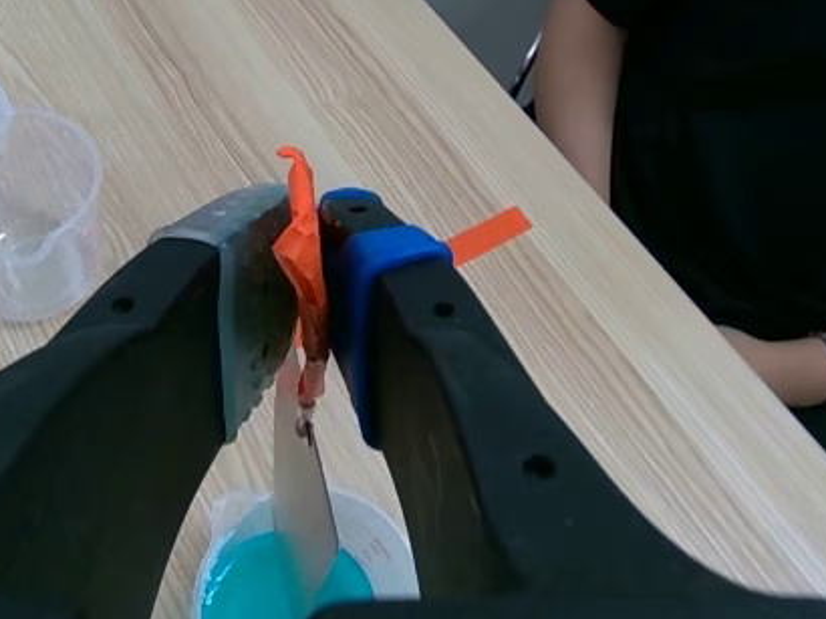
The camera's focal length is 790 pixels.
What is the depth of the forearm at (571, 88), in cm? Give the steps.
Actual size: about 7.3 cm
Opposite edges: (537, 85), (616, 92)
Size in the image = sqrt((616 - 537)^2 + (92 - 85)^2) = 79 px
Depth = focal length * actual size / size in the image = 790 * 7.3 / 79 = 73.0 cm
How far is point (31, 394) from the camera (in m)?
0.071
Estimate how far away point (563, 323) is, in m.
0.504
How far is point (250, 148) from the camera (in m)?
0.534
